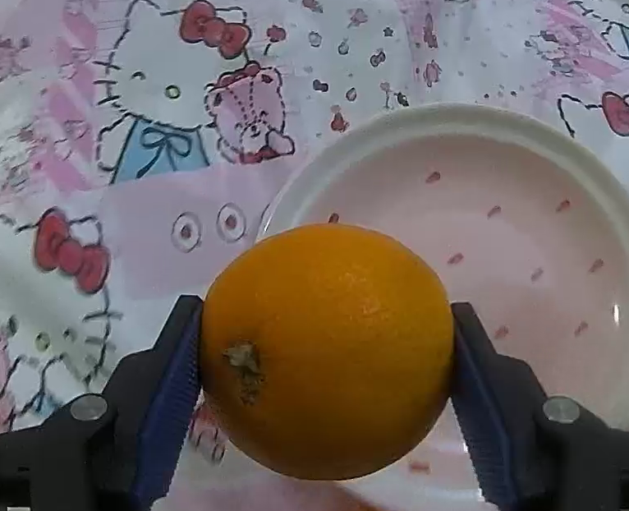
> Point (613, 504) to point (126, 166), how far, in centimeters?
24.7 centimeters
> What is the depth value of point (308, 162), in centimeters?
24.1 centimeters
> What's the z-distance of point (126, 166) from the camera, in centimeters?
24.5 centimeters
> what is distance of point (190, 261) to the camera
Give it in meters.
0.233 meters
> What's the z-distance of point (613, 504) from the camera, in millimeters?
56 millimeters
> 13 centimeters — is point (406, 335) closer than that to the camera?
Yes
